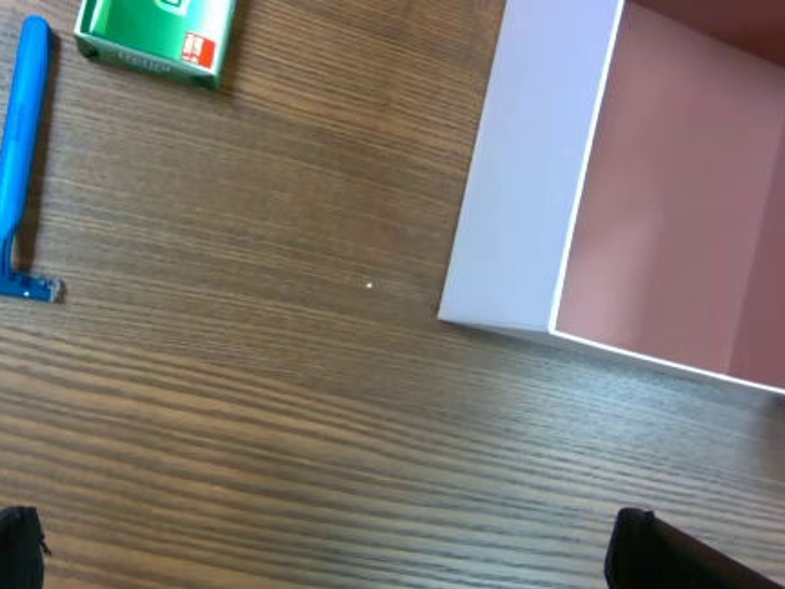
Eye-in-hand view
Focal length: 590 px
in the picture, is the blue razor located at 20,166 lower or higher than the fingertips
Higher
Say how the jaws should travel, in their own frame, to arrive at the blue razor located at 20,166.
4.8 inches to the left; 1.1 inches up; 6.7 inches forward
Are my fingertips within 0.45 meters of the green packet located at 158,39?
Yes
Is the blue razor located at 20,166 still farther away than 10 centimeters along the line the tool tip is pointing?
Yes
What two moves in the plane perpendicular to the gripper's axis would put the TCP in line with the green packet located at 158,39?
2.6 inches to the left; 2.9 inches up
